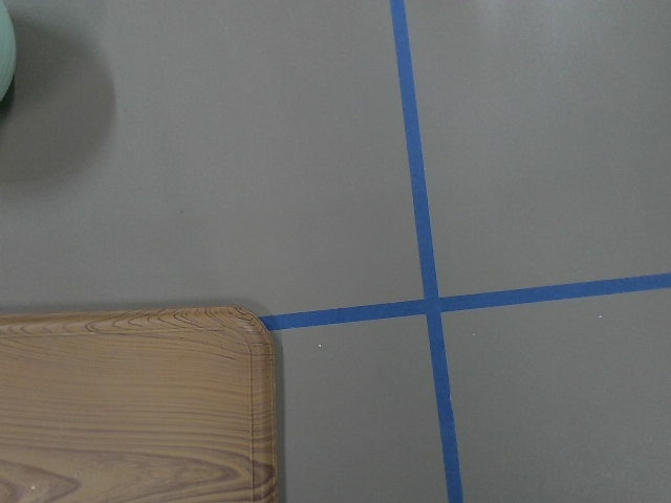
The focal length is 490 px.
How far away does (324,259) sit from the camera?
1.097ft

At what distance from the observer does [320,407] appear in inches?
12.82

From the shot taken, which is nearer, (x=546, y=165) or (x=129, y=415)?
(x=129, y=415)

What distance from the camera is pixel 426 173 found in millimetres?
341

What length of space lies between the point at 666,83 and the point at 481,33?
0.451ft

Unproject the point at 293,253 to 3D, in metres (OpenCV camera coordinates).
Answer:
(-0.029, -0.001, 0.335)

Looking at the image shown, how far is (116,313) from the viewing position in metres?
0.318

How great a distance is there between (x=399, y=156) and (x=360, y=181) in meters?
0.033

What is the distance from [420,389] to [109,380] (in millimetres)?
202

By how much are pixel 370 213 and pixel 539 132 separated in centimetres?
13.3

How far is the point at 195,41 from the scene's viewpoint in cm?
34.7

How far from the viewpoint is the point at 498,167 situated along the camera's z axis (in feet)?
1.122

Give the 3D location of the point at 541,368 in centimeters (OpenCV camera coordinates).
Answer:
(13.9, 7.7, 33.1)

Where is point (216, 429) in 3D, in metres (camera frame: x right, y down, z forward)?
(-0.076, 0.110, 0.308)

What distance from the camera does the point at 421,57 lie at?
34.8 cm

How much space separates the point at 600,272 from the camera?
33.7 centimetres

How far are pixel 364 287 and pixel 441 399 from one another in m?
0.091

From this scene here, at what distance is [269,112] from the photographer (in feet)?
1.125

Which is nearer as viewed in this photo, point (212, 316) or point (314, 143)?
point (212, 316)

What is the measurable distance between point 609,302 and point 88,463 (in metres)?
0.359
